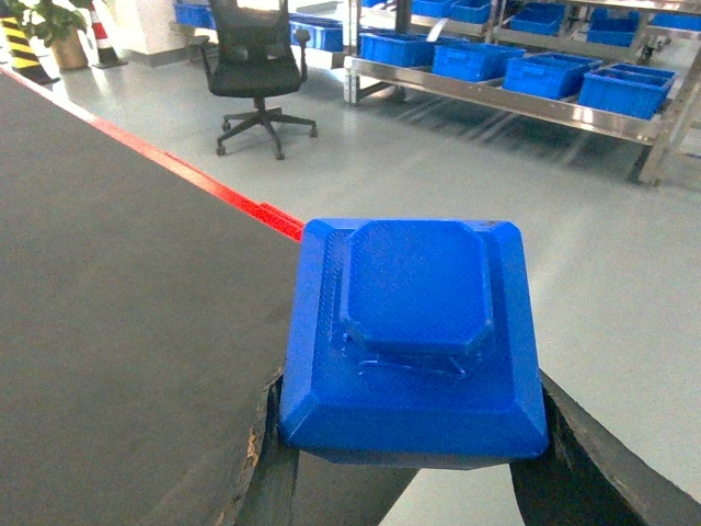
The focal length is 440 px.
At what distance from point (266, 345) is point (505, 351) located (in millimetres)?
392

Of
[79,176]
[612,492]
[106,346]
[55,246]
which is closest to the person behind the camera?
[612,492]

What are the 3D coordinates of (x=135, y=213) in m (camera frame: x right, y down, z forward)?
(-0.328, -0.089, 0.645)

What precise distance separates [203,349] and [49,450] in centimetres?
14.4

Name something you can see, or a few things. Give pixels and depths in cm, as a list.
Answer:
- red side rail [283, 221]: 62.7 cm

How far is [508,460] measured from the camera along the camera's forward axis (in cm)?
7.9

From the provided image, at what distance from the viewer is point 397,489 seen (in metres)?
0.340

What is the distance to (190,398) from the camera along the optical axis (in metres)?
0.396

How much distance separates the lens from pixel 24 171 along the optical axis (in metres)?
0.749

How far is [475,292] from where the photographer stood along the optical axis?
74 mm

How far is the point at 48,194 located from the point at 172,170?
0.186 metres

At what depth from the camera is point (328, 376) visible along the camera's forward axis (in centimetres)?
7.4

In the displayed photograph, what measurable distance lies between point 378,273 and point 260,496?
0.130 feet

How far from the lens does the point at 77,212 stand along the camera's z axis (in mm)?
647

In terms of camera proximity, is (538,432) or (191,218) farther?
(191,218)

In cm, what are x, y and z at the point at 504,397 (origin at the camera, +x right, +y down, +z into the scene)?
(2.3, 2.0, 7.1)

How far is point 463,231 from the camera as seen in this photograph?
0.274 ft

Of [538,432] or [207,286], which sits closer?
[538,432]
